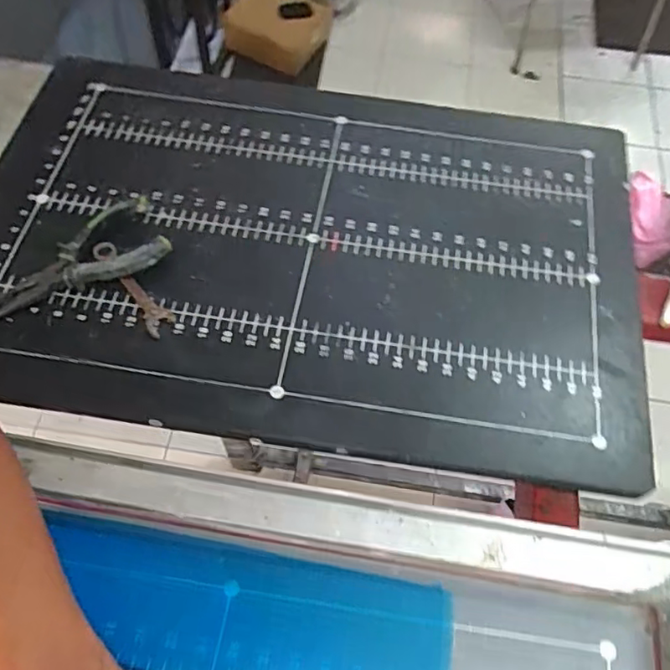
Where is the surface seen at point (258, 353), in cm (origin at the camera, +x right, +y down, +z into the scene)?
(-6.1, 1.7, 48.4)

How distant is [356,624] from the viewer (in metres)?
0.366

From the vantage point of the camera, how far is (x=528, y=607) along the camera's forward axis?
1.219ft

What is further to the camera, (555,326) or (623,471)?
(555,326)

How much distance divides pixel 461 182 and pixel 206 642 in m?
0.469

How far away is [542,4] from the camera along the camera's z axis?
8.366ft

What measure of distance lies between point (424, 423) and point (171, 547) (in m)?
0.205

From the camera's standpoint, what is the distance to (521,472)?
42.8cm

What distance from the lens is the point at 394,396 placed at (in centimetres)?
46.3

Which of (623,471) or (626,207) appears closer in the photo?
(623,471)

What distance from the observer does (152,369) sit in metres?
0.472

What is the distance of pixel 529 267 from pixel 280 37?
7.106ft

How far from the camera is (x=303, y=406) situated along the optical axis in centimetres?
45.7

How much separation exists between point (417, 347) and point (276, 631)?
0.242m

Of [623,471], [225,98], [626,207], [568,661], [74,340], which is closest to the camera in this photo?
[568,661]

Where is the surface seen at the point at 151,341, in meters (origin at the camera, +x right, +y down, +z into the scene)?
(-0.149, 0.007, 0.491)

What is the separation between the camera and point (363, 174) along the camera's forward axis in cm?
61.2

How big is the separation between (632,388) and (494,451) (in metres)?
0.146

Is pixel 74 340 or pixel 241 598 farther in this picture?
pixel 74 340

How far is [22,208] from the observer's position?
0.579 m

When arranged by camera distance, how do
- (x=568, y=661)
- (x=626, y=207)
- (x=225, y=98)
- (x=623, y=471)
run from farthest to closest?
(x=225, y=98) > (x=626, y=207) > (x=623, y=471) > (x=568, y=661)

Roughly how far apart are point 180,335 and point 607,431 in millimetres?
347

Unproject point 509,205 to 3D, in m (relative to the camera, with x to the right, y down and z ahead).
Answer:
(0.167, -0.120, 0.583)
